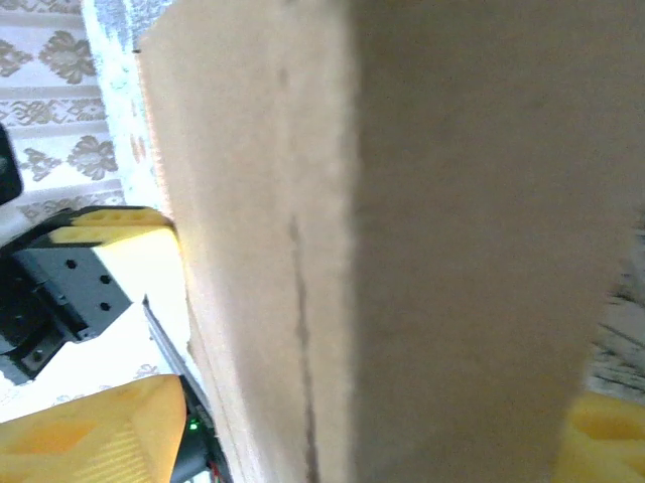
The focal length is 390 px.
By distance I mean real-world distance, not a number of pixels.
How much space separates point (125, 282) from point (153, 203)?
23.8 cm

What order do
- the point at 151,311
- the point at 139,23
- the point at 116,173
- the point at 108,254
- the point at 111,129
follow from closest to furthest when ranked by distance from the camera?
1. the point at 108,254
2. the point at 139,23
3. the point at 111,129
4. the point at 116,173
5. the point at 151,311

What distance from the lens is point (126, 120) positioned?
42.9 cm

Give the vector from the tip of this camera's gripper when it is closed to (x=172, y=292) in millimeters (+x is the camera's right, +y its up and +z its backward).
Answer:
(-87, 7, -127)

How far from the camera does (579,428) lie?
0.07 m

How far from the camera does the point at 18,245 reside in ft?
0.69

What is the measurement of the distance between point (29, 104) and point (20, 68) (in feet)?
0.15

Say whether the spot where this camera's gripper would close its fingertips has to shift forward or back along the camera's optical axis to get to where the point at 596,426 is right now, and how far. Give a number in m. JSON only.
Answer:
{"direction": "back", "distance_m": 0.022}

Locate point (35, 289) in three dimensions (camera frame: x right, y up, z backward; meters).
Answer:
(-0.154, -0.026, -0.207)

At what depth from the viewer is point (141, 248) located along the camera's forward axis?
0.674 feet

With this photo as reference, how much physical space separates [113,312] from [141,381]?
0.472 ft

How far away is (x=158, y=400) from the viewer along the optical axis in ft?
0.26

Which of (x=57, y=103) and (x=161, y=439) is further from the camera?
(x=57, y=103)

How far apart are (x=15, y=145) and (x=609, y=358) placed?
693 mm

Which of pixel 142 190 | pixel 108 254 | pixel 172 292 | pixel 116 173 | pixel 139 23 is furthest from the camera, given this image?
pixel 116 173

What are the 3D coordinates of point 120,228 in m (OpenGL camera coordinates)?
(-0.113, 0.007, -0.215)

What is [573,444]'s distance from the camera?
6.1cm

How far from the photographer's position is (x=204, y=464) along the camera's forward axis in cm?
45.5

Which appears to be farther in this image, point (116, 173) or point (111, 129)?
point (116, 173)

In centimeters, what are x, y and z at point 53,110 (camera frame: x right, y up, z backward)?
(-39.0, 18.8, -55.8)

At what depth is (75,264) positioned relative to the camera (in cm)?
20.2

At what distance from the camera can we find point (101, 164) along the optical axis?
2.002ft

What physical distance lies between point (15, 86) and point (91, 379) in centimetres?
48.5

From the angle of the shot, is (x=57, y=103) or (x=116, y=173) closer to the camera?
(x=57, y=103)

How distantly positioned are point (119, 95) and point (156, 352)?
0.50 metres

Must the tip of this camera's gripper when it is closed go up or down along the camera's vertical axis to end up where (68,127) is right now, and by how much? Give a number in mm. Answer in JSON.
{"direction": "up", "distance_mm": 203}

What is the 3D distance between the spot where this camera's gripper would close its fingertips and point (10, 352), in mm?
197
